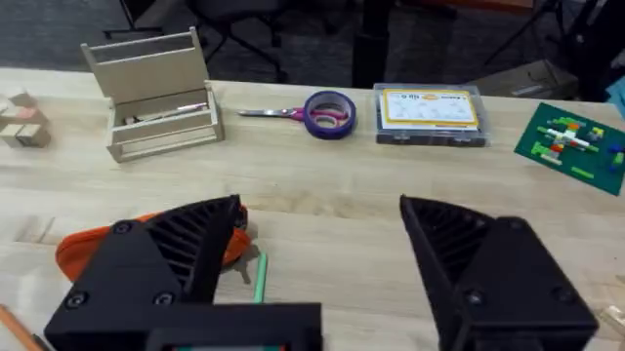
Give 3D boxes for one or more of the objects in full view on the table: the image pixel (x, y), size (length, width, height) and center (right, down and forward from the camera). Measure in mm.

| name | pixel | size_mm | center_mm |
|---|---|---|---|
| clear plastic case | [479, 135] | [197, 89, 33] | [207, -86, 635] |
| purple tape roll | [320, 98] | [97, 94, 36] | [31, -110, 659] |

